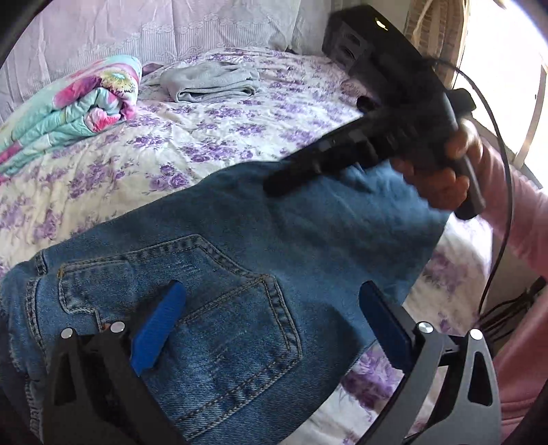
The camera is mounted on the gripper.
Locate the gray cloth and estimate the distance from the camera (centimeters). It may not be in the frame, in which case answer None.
(x=209, y=81), 39.4 cm
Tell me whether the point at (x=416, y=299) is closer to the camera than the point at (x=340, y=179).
yes
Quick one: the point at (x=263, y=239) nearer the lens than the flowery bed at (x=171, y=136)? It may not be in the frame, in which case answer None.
yes
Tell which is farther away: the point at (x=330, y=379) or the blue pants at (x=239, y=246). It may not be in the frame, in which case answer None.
blue pants at (x=239, y=246)
